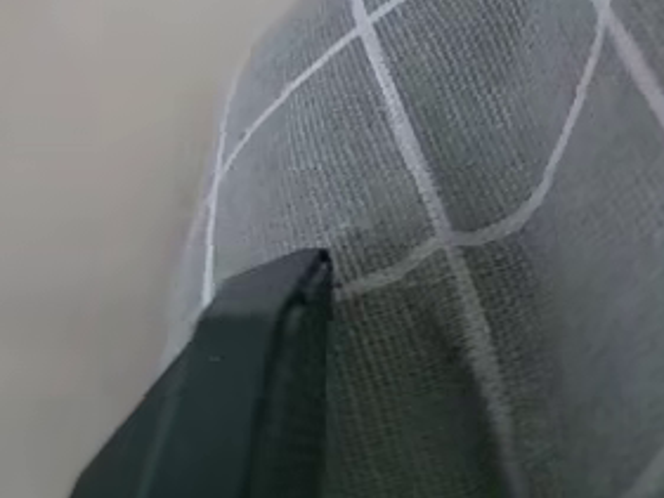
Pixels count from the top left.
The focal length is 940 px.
- more distant of the point at (443, 43) / the point at (395, 428): point at (443, 43)
- the point at (244, 454) distance to camera (cm): 6.7
- the point at (355, 152) camera depth (cm): 12.1
- the point at (362, 140) distance from viewpoint (cm): 12.1
